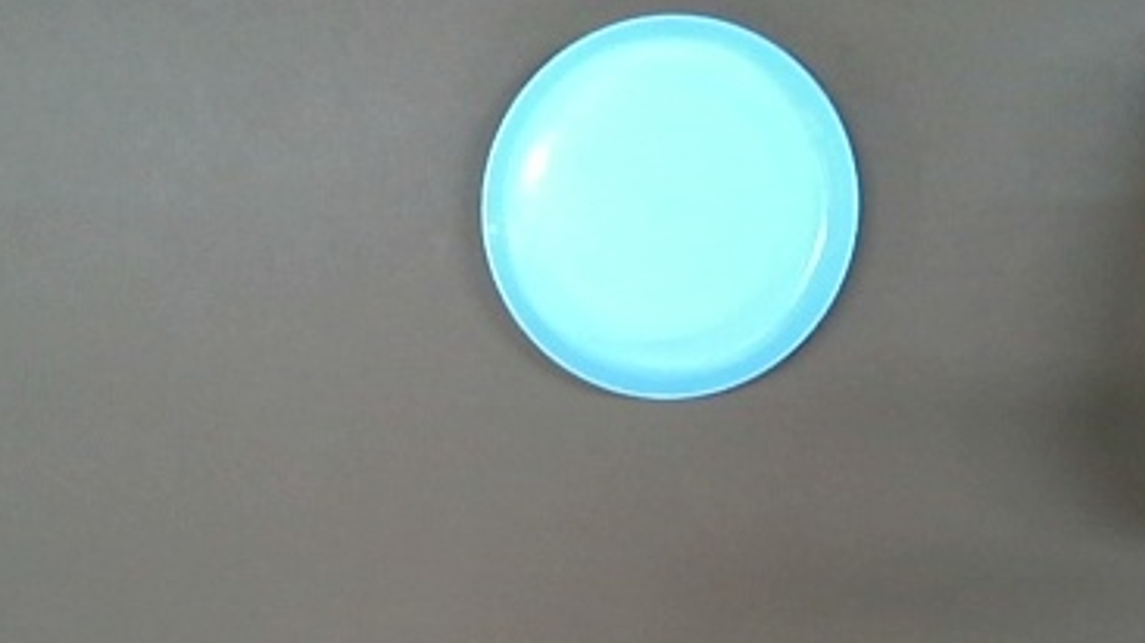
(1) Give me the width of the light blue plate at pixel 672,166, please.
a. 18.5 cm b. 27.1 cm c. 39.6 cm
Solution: a. 18.5 cm
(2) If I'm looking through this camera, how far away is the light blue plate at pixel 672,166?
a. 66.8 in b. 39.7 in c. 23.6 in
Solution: c. 23.6 in
